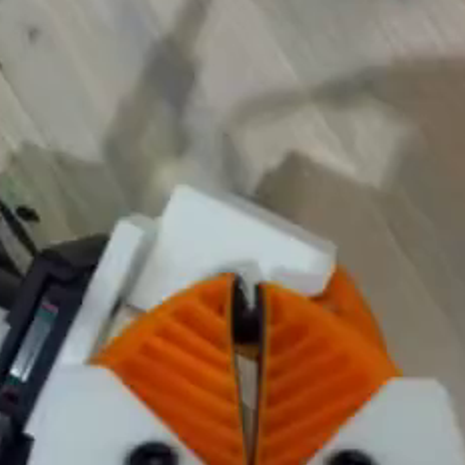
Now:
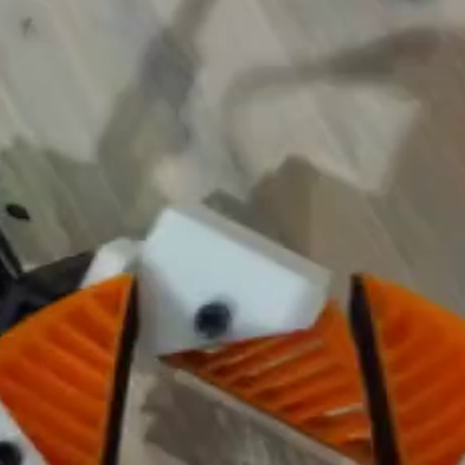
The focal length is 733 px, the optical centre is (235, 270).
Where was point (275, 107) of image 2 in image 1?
[274, 105]
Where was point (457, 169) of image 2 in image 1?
[451, 159]
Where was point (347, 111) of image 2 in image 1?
[343, 107]
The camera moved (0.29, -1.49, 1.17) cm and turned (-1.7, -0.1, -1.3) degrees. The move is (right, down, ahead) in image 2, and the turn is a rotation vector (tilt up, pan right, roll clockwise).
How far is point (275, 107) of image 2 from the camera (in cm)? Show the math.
Match in image 1: (274, 105)
Lens distortion: small
Corrected for the turn = (274, 105) rotated by (1.7, 0.1, 1.3) degrees = (280, 83)
Disparity in y = 83 - 107 = -24 px
Pixels from centre = 83 - 270 = -187 px
Depth = (focal length * move down - pixels from centre * move ahead) / disparity = (733 * (-1.49) - (-187) * 1.17) / (-24) = (-1092.17 - (-218.79)) / (-24) = -873.38 / (-24) = 36.4 cm
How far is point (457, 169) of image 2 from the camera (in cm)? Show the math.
Match in image 1: (451, 159)
Lens distortion: small
Corrected for the turn = (451, 159) rotated by (1.7, 0.1, 1.3) degrees = (456, 142)
Disparity in y = 142 - 169 = -27 px
Pixels from centre = 142 - 270 = -128 px
Depth = (focal length * move down - pixels from centre * move ahead) / disparity = (733 * (-1.49) - (-128) * 1.17) / (-27) = (-1092.17 - (-149.76)) / (-27) = -942.41 / (-27) = 34.9 cm
